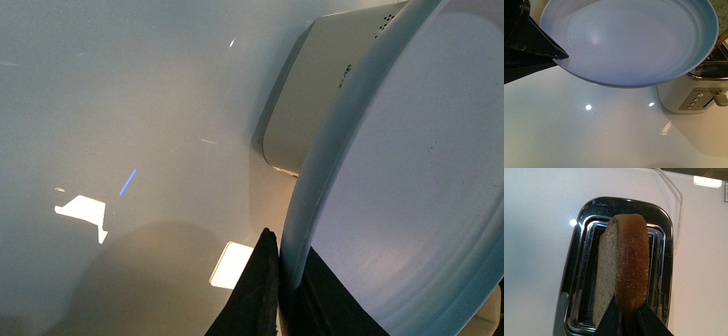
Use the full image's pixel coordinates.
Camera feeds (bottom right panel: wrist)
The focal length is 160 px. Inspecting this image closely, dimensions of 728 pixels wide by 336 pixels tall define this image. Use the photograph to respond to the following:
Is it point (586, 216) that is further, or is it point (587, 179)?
point (587, 179)

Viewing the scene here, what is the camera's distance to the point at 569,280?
223mm

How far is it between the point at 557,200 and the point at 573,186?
6.4 cm

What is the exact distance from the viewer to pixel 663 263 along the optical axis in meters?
0.236

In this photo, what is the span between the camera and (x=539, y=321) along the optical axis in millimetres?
373

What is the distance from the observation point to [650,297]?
0.739ft

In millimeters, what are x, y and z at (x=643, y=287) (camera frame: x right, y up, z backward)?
(14, -17, -79)

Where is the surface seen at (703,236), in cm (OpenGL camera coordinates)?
(25.0, 4.5, -46.3)

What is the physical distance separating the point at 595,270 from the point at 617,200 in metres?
0.116

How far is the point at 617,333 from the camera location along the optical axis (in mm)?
63

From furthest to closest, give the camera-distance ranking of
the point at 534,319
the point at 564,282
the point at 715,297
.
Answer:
the point at 715,297 → the point at 534,319 → the point at 564,282

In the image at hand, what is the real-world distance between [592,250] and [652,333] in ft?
0.619

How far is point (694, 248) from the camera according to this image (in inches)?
17.74

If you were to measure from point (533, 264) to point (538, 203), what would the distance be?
0.178 m

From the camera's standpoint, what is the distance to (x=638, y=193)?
483 mm

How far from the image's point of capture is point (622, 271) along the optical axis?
79mm

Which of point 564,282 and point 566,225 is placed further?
point 566,225
